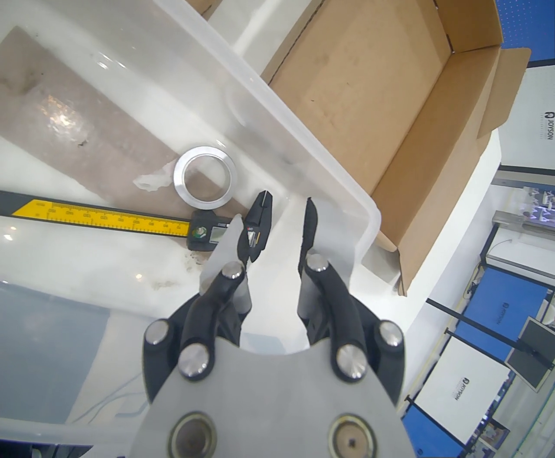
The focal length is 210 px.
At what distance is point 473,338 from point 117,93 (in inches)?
178.27

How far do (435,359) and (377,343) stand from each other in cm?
457.7

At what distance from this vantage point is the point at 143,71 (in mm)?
132

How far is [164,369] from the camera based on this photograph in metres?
0.060

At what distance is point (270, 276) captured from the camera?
242 millimetres

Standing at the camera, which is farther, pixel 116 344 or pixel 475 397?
pixel 475 397

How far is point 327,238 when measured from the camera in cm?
9.0

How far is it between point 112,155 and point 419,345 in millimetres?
4057

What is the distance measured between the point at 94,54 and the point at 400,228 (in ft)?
1.015

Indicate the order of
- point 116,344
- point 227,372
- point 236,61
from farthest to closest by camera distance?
point 116,344 → point 236,61 → point 227,372

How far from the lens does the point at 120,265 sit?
162mm

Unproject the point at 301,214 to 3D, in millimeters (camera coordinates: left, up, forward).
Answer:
(-28, 6, 234)

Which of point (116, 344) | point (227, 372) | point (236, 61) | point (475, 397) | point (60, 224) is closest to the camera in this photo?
point (227, 372)

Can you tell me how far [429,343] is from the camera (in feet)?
10.346

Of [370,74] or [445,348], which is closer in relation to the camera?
[370,74]

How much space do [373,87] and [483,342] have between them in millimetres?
4327

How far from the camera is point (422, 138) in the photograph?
267 millimetres

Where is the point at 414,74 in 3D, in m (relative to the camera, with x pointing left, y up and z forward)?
(-0.179, 0.191, 0.257)

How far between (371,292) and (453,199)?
263mm

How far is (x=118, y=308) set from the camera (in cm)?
17.1

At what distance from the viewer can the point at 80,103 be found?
4.80 inches

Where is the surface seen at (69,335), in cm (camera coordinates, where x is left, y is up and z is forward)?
(16.7, -9.2, 15.3)
